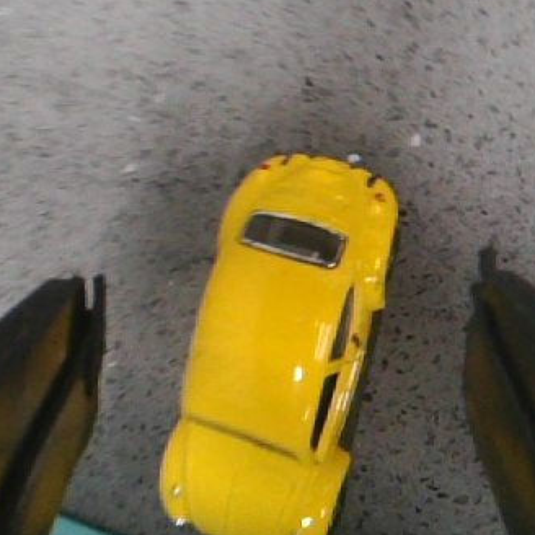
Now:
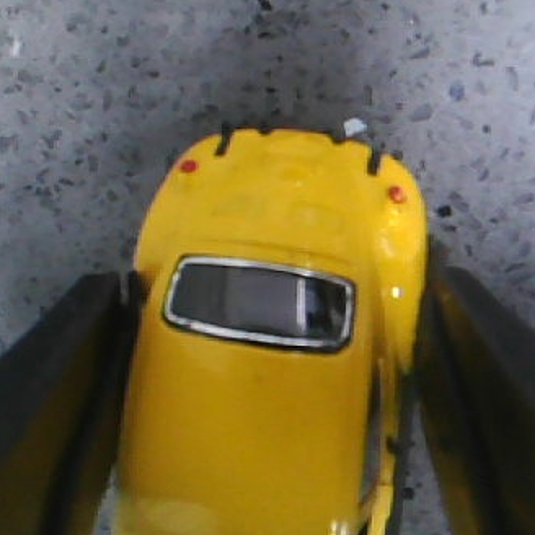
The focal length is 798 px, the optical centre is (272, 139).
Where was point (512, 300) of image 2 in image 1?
[440, 272]
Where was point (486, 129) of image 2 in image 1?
[430, 165]
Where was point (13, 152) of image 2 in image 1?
[148, 159]
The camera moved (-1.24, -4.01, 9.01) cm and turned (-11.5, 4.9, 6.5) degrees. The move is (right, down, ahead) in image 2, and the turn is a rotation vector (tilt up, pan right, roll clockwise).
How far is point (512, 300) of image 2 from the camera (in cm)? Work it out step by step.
Match in image 1: (440, 272)
Lens distortion: small
Without the rotation = (440, 272) rotated by (11.5, -4.9, -6.5) degrees = (373, 95)
Disparity in y = 95 - 300 = -205 px
Pixels from centre = 95 - 139 = -44 px
Depth = (focal length · move down - pixels from centre · move ahead) / disparity = (798 · (-4.01) - (-44) · 9.01) / (-205) = (-3199.98 - (-396.44)) / (-205) = -2803.54 / (-205) = 13.7 cm
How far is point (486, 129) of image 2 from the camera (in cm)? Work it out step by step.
Match in image 1: (430, 165)
Lens distortion: small
Without the rotation = (430, 165) rotated by (11.5, -4.9, -6.5) degrees = (355, -10)
Disparity in y = -10 - 129 = -139 px
Pixels from centre = -10 - 139 = -149 px
Depth = (focal length · move down - pixels from centre · move ahead) / disparity = (798 · (-4.01) - (-149) · 9.01) / (-139) = (-3199.98 - (-1342.49)) / (-139) = -1857.49 / (-139) = 13.4 cm
